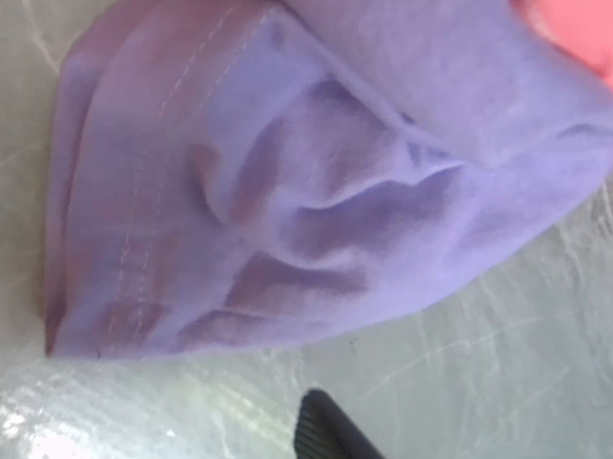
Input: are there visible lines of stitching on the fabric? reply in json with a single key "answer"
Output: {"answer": "yes"}
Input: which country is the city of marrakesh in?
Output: marrakesh is in morocco.
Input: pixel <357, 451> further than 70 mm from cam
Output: Yep.
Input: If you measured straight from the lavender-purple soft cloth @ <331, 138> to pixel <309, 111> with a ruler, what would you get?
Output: 8 mm.
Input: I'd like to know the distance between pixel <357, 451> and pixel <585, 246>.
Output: 127 mm.
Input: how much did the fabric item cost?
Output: can't tell from the photo
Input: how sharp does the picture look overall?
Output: a bit soft and blurry
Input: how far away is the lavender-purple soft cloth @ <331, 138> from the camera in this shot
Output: 123 mm.
